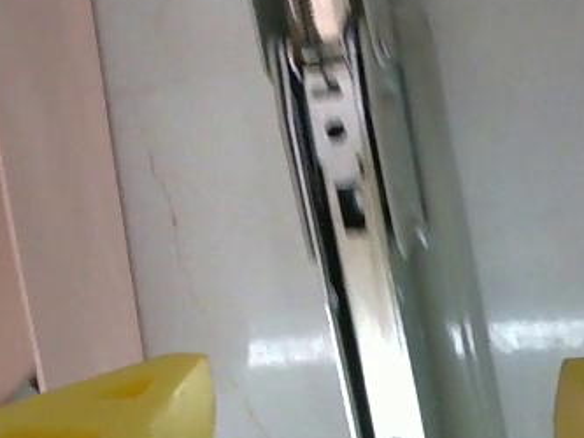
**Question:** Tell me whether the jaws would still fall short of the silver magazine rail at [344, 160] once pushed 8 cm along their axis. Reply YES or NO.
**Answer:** NO.

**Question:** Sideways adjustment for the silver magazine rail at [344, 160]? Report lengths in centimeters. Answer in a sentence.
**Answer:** The lateral shift required before the jaws line up with the silver magazine rail at [344, 160] is 0.8 cm to the left.

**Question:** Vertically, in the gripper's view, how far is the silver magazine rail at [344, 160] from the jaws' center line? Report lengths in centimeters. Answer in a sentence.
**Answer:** To bring the jaws onto the silver magazine rail at [344, 160] vertically in the wrist view, the gripper should travel 0.9 cm up.

